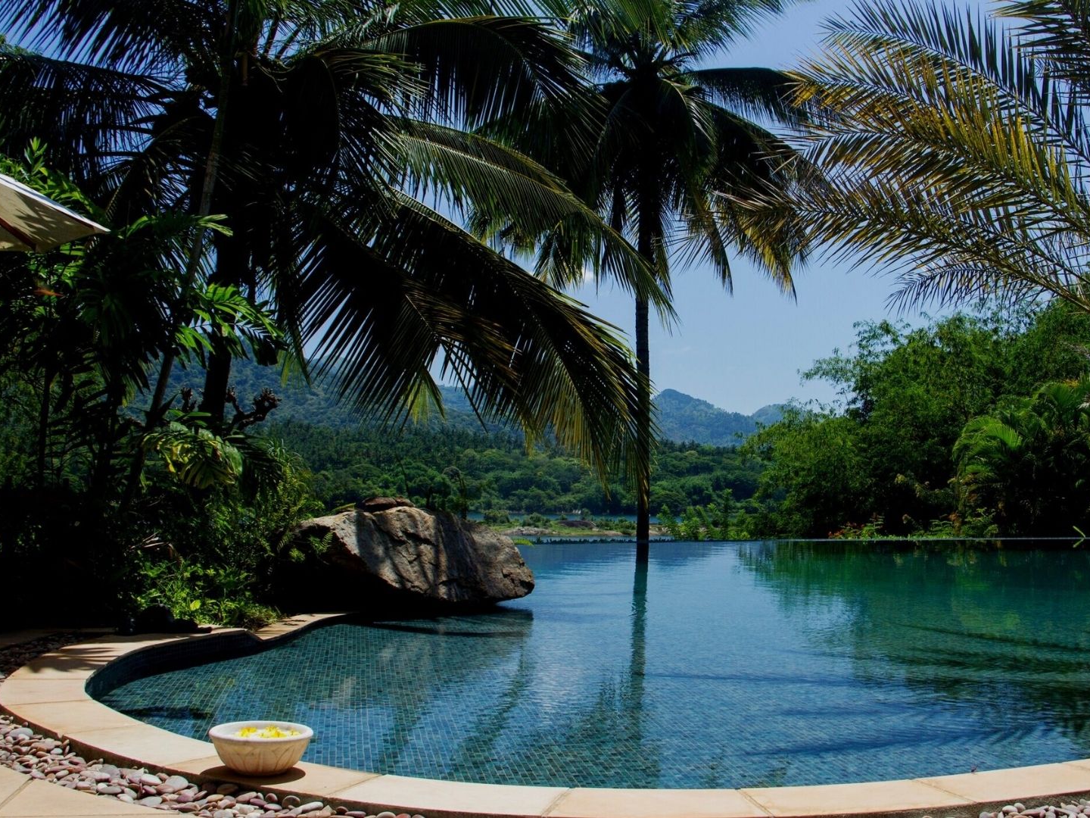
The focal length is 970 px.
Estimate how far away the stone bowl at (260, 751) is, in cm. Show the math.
Edges: (208, 734), (313, 734)
Physical size ≈ 35.6 cm
Size in pixels = 313 - 208 = 105 px
Depth = focal length × physical size / size in pixels = 970 × 35.6 / 105 = 328.9 cm
